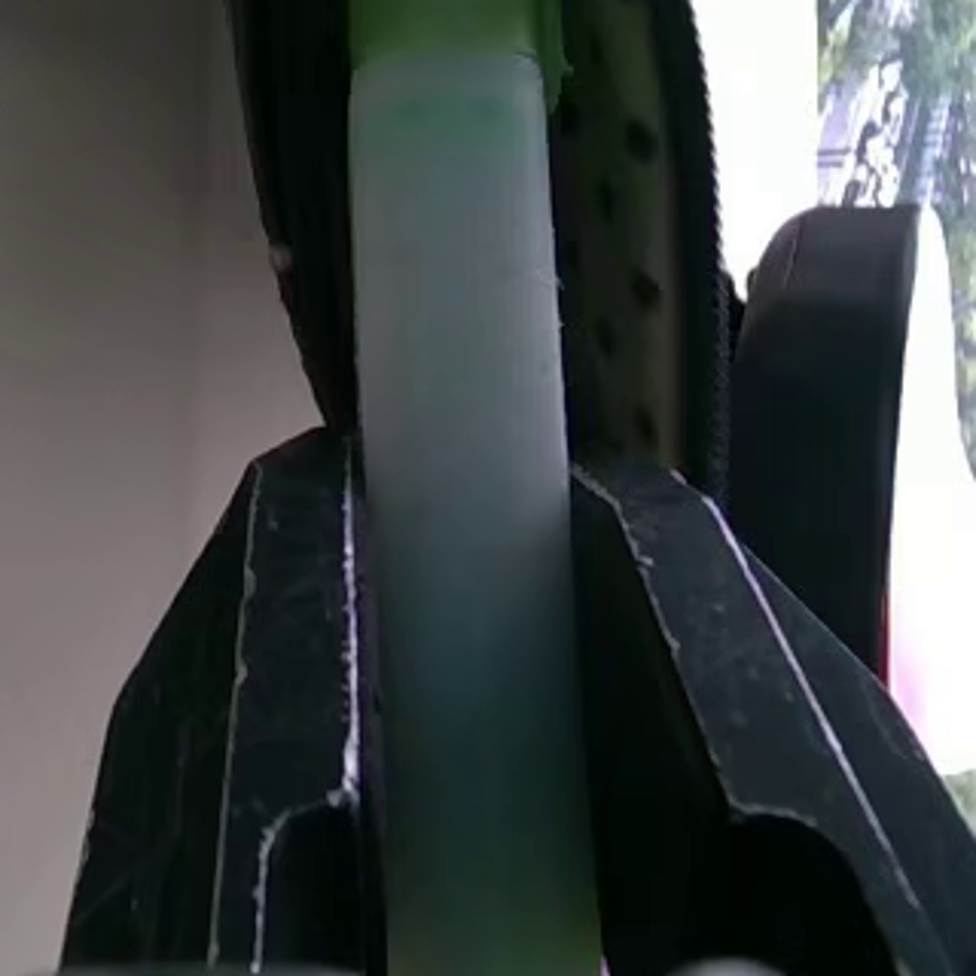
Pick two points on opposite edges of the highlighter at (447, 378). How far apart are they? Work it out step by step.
Real span ≈ 1.4 cm
Endpoints: (359, 382), (561, 374)
Apparent span = √((561 − 359)² + (382 − 374)²) = 202 px
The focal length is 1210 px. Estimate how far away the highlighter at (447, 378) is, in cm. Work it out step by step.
Depth = focal length × real span / apparent span = 1210 × 1.4 / 202 = 8.4 cm
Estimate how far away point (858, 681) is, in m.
0.06
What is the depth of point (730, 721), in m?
0.06
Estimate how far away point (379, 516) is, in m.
0.08
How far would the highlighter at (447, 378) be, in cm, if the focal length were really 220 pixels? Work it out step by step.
Depth = focal length × real span / apparent span = 220 × 1.4 / 202 = 1.5 cm
